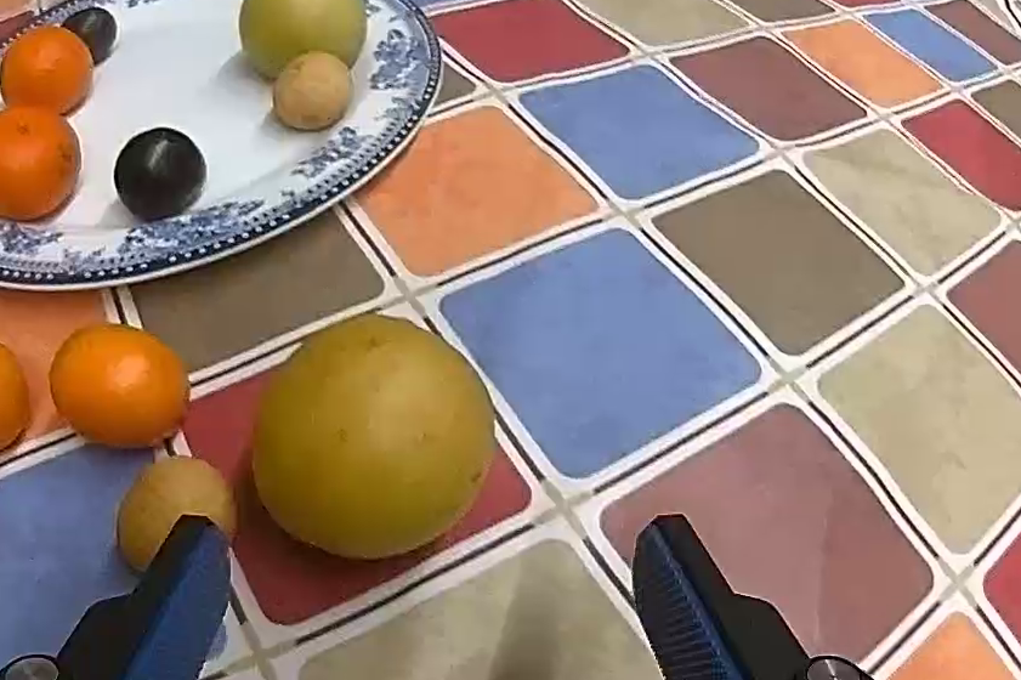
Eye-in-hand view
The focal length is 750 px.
Which side of the small yellow fruit seen at <174, 488> do I nudge, left or right, so it ends up farther from the middle of the image? right
In standard image pixel coordinates, would the check x(the green fruit seen at <375, 423>) < x(the small yellow fruit seen at <174, 488>) pass? no
